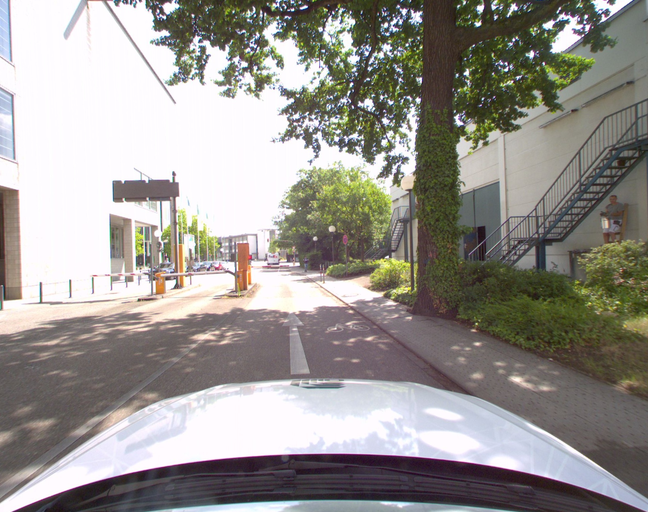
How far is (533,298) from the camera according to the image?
7.03 meters

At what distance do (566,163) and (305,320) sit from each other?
11908 millimetres

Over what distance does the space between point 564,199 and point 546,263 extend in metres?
2.79

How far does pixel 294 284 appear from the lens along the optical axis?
749 inches

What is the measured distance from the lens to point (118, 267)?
2760 centimetres

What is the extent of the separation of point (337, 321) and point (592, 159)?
1103 cm

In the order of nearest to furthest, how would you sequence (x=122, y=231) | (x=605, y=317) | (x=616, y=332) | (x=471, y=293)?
(x=616, y=332), (x=605, y=317), (x=471, y=293), (x=122, y=231)

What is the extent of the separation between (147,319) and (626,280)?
1043cm

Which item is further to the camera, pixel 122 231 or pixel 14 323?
pixel 122 231

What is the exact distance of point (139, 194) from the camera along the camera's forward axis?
1572 cm

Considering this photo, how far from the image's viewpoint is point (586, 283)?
27.0 feet

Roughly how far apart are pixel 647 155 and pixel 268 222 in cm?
5454

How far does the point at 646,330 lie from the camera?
499 centimetres

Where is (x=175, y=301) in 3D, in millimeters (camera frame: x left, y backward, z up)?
(5237, -11315, -1593)

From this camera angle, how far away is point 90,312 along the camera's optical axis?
9.30 m

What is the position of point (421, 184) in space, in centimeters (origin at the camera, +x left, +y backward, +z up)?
(-218, -746, 159)

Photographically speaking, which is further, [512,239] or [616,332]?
[512,239]

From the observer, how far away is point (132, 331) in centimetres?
682

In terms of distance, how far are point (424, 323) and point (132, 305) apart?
935 centimetres

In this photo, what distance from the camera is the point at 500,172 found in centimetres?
1639

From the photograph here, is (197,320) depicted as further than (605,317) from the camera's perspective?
Yes

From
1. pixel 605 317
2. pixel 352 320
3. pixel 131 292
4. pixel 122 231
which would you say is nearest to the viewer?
pixel 605 317

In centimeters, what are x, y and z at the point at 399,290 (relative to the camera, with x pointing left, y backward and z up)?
(-247, -1100, -114)
